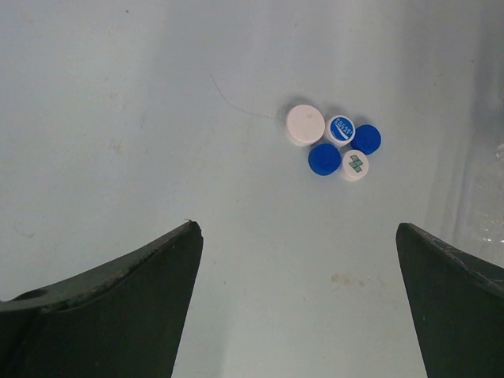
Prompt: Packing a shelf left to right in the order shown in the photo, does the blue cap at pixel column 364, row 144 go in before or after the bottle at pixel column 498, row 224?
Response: before

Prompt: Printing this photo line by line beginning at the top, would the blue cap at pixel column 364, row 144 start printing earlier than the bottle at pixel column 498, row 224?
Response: yes

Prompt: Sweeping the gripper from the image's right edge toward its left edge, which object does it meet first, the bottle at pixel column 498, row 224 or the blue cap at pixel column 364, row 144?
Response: the bottle

